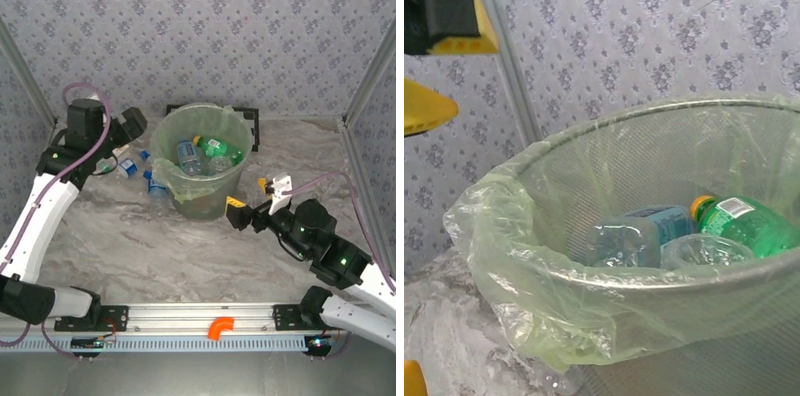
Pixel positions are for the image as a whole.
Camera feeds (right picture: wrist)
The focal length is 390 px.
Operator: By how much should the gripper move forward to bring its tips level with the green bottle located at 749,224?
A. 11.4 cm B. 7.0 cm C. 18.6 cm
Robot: C
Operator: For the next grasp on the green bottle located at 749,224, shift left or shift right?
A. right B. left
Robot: A
